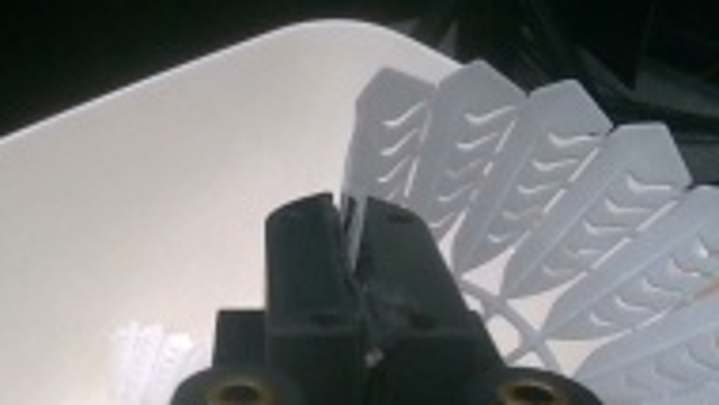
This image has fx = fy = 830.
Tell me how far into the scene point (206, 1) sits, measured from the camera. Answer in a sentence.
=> Point (206, 1) appears at a camera distance of 1.37 metres.
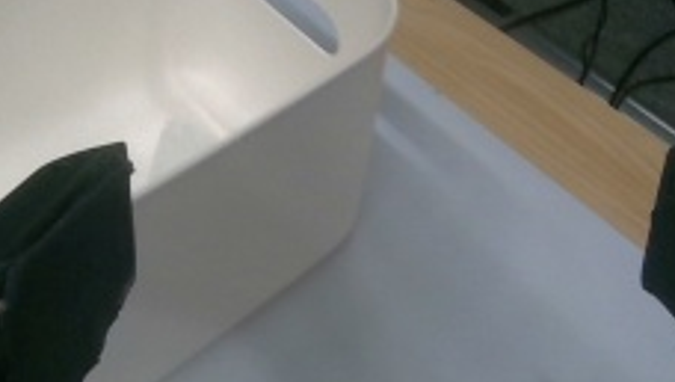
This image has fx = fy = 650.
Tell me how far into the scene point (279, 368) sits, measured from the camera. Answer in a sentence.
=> Point (279, 368) appears at a camera distance of 0.30 metres.
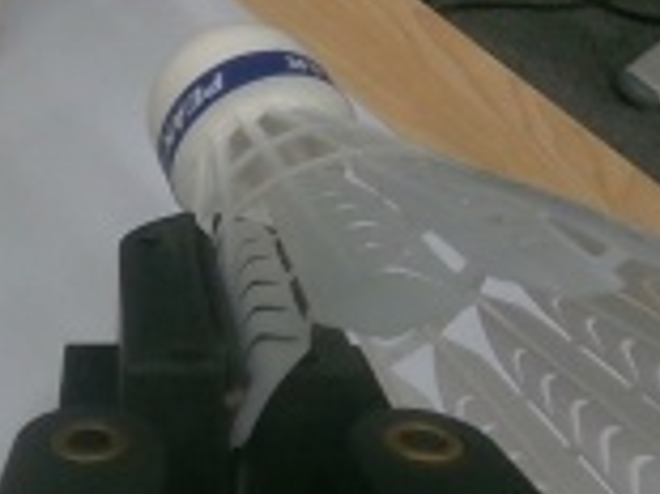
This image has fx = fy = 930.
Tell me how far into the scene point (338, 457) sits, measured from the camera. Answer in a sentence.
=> Point (338, 457) appears at a camera distance of 0.07 metres.
